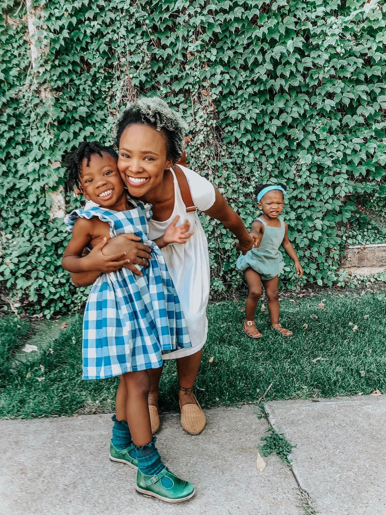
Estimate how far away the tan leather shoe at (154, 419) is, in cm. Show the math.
Edge pixels: (151, 405), (154, 433)
Real size across the line of sight ≈ 16.7 cm
Size in the image = √((154 - 151)² + (433 - 405)²) = 28 px
Focal length ≈ 390 px
Depth = focal length × real size / size in the image = 390 × 16.7 / 28 = 232.6 cm
